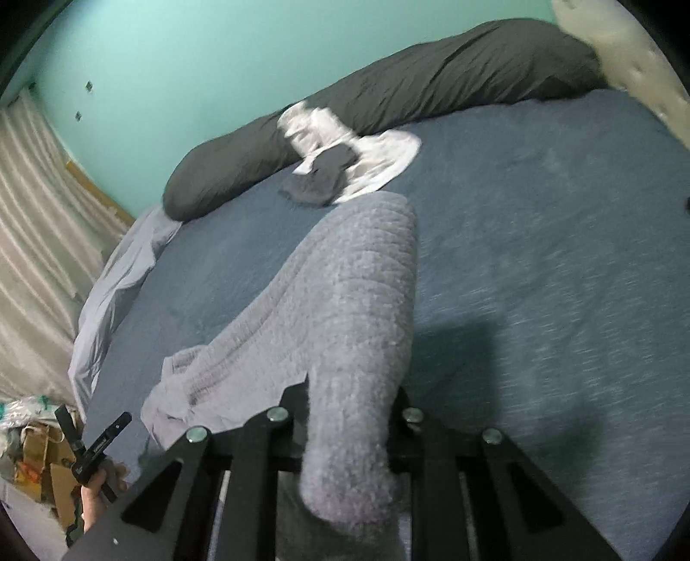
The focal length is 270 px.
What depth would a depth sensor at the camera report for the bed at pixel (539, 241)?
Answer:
About 0.259m.
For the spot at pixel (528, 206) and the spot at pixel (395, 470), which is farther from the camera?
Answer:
The spot at pixel (528, 206).
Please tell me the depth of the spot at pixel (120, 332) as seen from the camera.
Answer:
About 0.755m.
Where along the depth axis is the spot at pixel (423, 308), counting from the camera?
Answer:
About 0.292m.
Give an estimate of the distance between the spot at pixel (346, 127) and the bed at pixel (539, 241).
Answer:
About 0.624m.
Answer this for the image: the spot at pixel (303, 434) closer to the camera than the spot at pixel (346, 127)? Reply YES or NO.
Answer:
YES.
